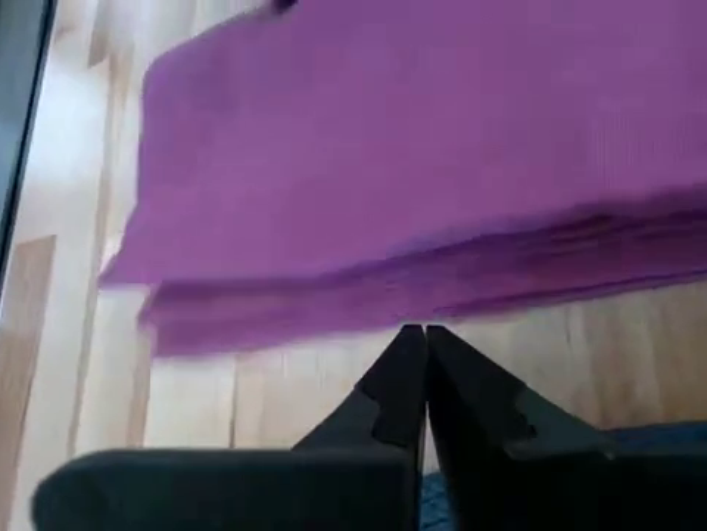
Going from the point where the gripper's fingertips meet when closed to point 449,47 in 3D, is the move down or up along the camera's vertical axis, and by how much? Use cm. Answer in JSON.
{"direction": "up", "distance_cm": 7.9}

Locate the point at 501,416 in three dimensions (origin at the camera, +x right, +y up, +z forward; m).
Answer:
(0.020, -0.021, 0.064)

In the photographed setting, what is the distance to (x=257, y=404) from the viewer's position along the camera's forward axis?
148mm

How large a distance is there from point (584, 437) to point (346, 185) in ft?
0.322

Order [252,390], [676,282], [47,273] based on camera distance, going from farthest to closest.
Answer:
[47,273] → [252,390] → [676,282]

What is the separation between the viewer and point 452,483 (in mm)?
81

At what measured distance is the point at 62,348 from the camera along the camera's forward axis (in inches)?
8.56

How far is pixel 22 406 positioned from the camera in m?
0.226

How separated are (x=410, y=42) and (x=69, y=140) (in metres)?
0.201

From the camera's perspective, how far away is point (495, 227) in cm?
10.5

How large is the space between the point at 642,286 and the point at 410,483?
76 mm

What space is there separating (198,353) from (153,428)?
0.032 metres

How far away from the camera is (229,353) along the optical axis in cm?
16.0

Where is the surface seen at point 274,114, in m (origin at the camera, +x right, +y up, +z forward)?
(-0.027, 0.052, 0.166)

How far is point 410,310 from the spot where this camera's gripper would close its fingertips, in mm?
16

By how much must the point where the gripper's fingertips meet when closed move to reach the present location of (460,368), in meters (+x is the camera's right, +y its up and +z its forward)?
(0.001, 0.001, -0.028)

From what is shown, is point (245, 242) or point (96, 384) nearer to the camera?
point (245, 242)

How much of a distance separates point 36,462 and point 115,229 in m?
0.104

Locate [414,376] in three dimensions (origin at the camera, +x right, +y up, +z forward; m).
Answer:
(0.010, -0.018, 0.077)

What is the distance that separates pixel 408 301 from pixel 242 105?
0.332ft

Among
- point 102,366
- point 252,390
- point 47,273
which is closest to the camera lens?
point 252,390

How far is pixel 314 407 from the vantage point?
0.137 meters

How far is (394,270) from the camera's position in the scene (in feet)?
0.414

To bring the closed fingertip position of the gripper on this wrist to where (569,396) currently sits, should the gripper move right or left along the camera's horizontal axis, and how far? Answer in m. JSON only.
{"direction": "right", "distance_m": 0.027}

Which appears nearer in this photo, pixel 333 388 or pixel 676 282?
pixel 676 282

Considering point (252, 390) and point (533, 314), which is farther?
point (252, 390)

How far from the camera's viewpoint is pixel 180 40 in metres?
0.218
